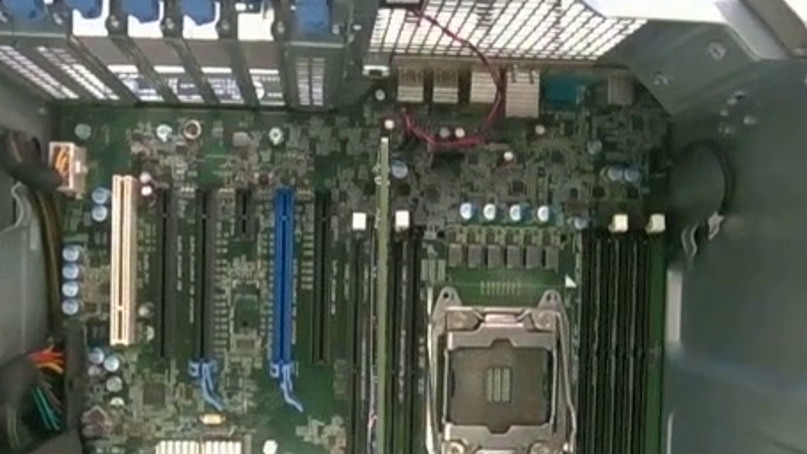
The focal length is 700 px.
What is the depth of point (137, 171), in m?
0.365
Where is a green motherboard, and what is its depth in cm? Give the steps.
Location: (268, 263)
Edges: (89, 354), (658, 336)
Size in the image = sqrt((658 - 89)^2 + (354 - 336)^2) = 569 px
Physical size: about 30.2 cm
Depth = focal length * physical size / size in the image = 700 * 30.2 / 569 = 37.2 cm
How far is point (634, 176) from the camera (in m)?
0.370
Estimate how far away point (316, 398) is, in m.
0.372
